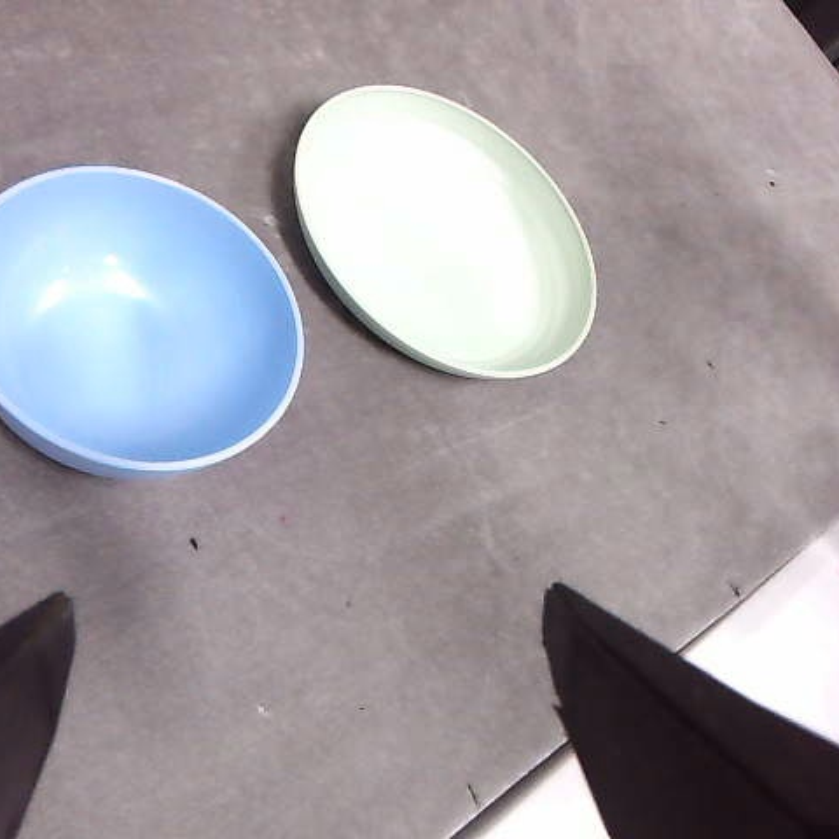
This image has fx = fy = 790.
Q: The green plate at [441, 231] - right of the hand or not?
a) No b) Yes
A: b) Yes
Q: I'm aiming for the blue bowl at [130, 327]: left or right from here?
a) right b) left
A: b) left
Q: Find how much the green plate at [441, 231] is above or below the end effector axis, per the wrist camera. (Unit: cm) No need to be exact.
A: 1 centimetre up.
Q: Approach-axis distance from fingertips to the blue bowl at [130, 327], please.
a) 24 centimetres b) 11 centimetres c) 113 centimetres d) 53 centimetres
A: a) 24 centimetres
